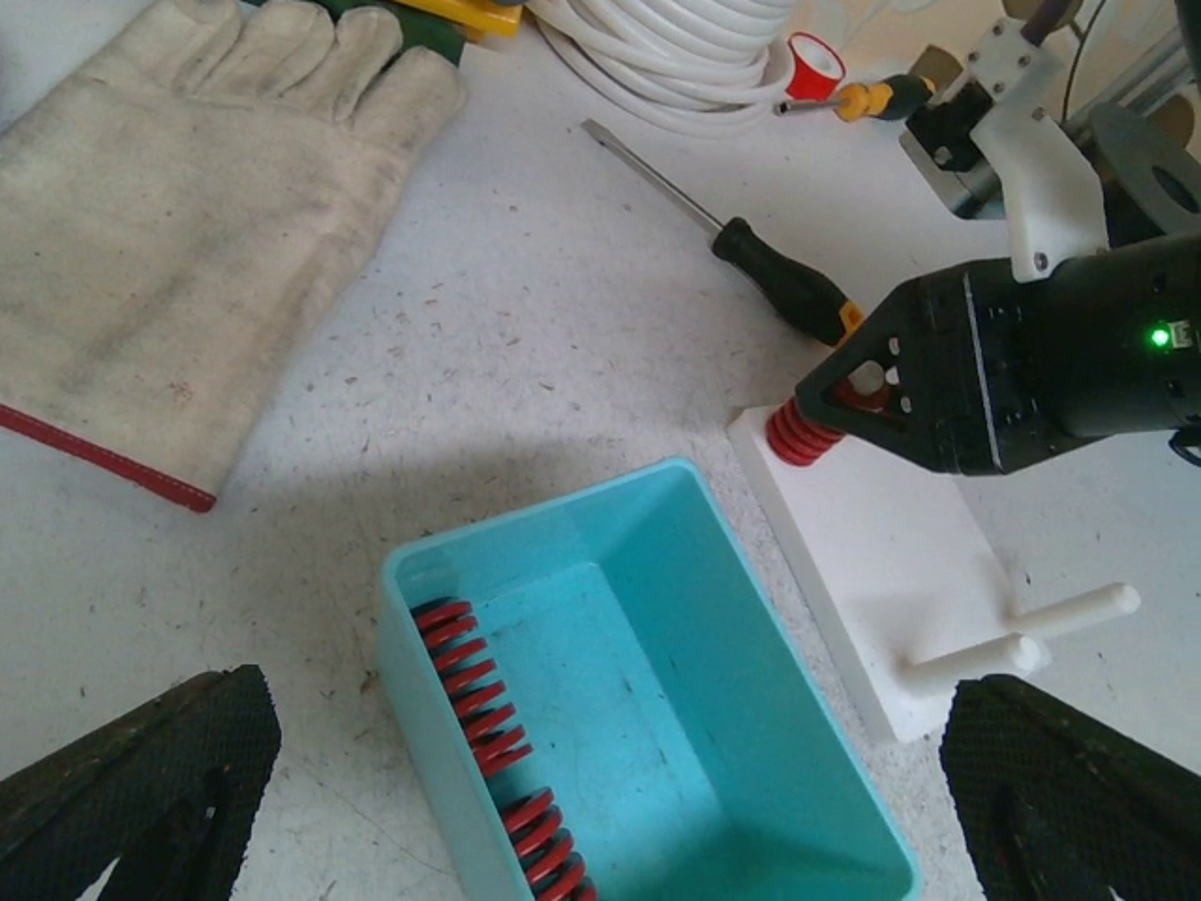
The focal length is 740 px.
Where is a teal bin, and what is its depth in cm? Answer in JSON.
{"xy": [545, 517], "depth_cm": 21.9}
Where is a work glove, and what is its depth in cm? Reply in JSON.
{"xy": [169, 243], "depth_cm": 26.3}
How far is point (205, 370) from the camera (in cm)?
24.5
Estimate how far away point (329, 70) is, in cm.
31.1
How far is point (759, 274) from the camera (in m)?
0.409
